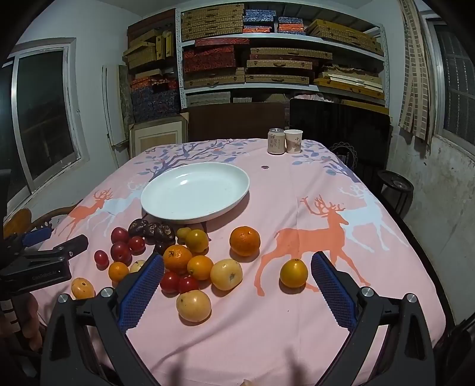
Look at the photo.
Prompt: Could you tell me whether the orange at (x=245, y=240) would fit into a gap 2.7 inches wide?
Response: Yes.

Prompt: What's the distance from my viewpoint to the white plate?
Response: About 17.2 inches.

